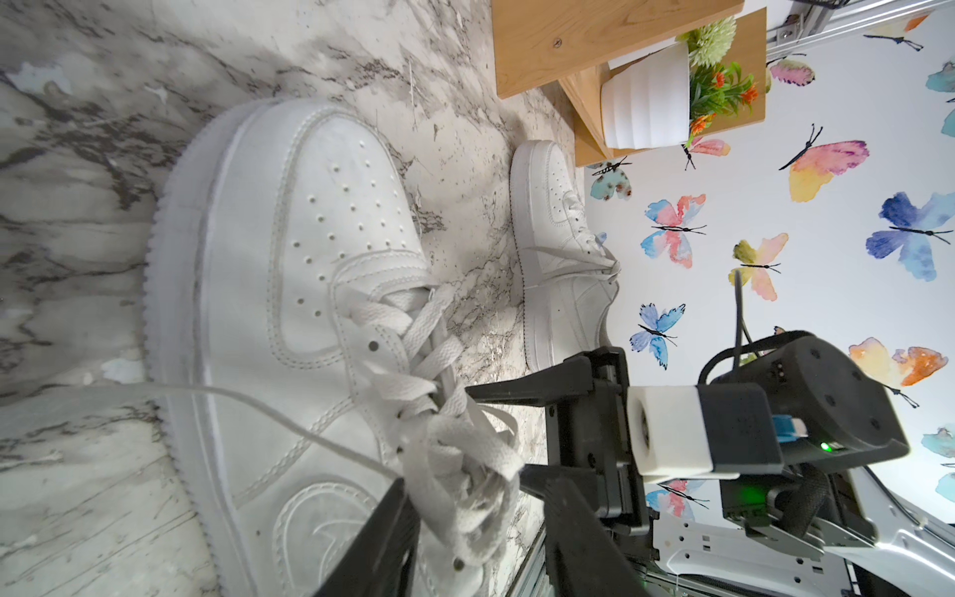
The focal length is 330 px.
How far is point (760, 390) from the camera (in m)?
0.16
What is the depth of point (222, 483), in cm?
11.1
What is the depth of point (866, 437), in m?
0.15
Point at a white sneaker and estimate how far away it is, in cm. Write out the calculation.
Pixel: (568, 268)
Edge pixels: (519, 257), (605, 248)
Size in the image = sqrt((605 - 519)^2 + (257 - 248)^2) = 86 px
Physical size ≈ 10.1 cm
Depth = focal length * physical size / size in the image = 330 * 10.1 / 86 = 38.8 cm
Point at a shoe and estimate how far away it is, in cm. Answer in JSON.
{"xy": [296, 301], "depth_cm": 11.6}
